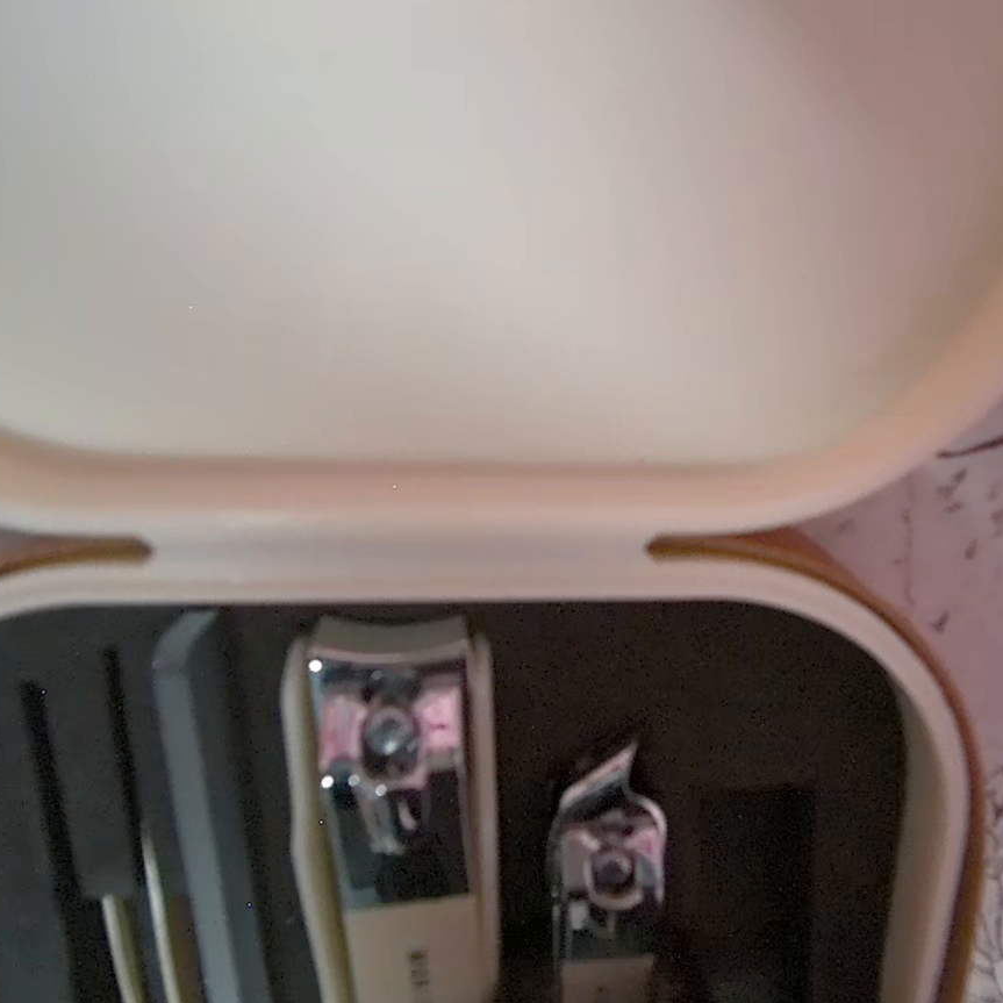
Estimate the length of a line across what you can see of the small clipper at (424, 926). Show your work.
Real size ≈ 1.8 cm
Edge pixels: (310, 929), (497, 925)
Apparent size = √((497 - 310)² + (929 - 925)²) = 187 px
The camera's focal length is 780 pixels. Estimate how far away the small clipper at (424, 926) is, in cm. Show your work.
Distance from the camera = focal length · real size / apparent size = 780 · 1.8 / 187 = 7.5 cm
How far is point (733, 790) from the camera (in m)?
0.08
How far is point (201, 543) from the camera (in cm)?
6.4
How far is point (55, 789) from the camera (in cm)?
7.7
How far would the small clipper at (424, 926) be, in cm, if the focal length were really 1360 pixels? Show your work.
Distance from the camera = focal length · real size / apparent size = 1360 · 1.8 / 187 = 13.1 cm
